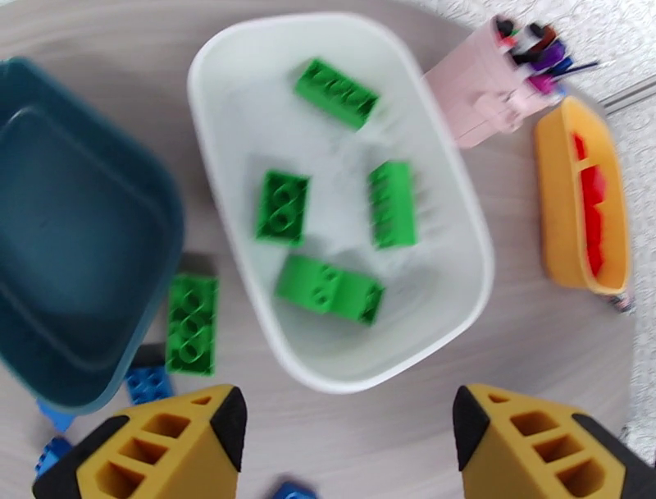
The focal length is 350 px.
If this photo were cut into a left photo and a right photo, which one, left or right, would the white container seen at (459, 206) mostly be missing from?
Left.
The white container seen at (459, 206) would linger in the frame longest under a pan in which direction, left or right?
Right.
